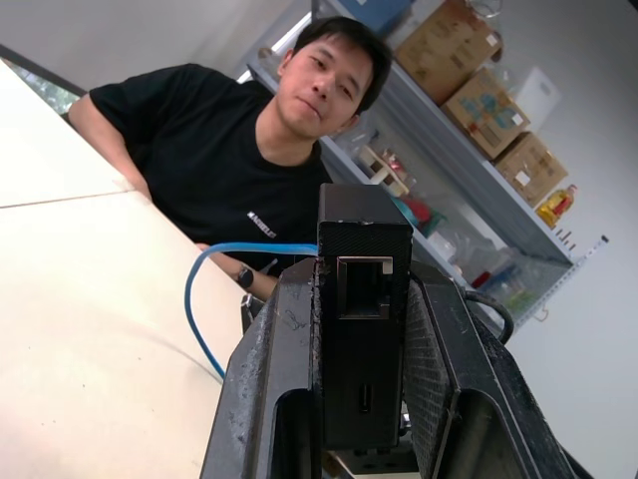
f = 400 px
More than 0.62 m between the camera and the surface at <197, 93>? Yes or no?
Yes.
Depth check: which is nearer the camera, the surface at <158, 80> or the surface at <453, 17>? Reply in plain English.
In the comparison between the surface at <158, 80> and the surface at <453, 17>, the closer to the camera is the surface at <158, 80>.
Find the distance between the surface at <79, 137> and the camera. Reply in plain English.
The estimated depth of the surface at <79, 137> from the camera is 0.617 m.
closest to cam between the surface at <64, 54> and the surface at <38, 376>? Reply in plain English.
Between the surface at <64, 54> and the surface at <38, 376>, the lens is nearest to the surface at <38, 376>.
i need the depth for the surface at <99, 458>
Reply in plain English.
In camera coordinates, the surface at <99, 458> has a depth of 0.214 m.
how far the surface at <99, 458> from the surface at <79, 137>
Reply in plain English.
The estimated distance from the surface at <79, 137> to the surface at <99, 458> is 0.558 m.
